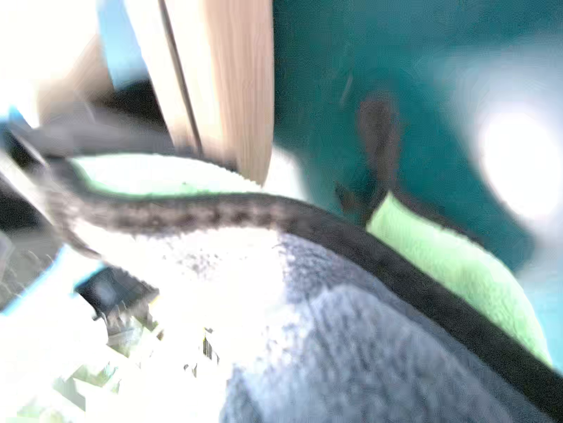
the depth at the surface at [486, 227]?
11.8cm
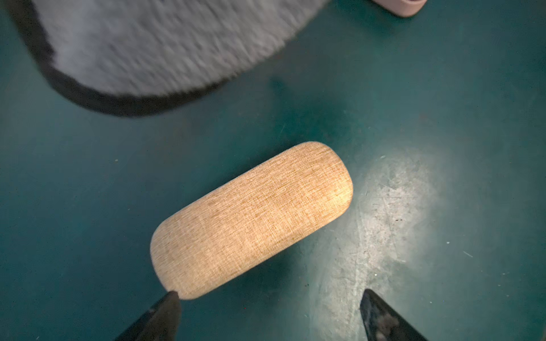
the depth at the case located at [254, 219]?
13.2cm
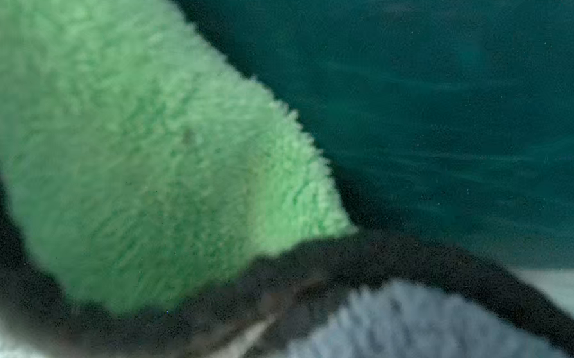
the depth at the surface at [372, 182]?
7.6cm
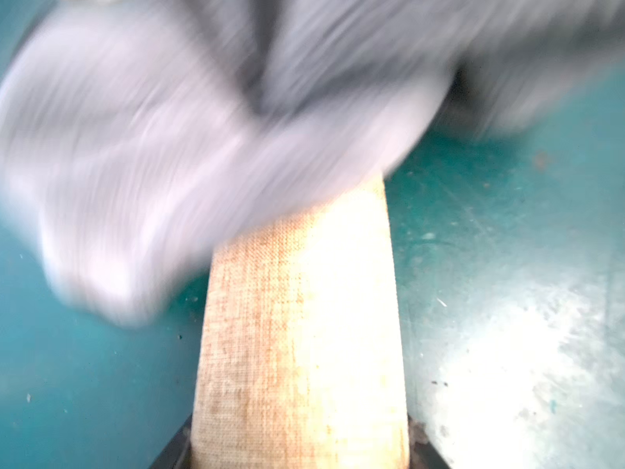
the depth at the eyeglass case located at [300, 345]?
7.0cm
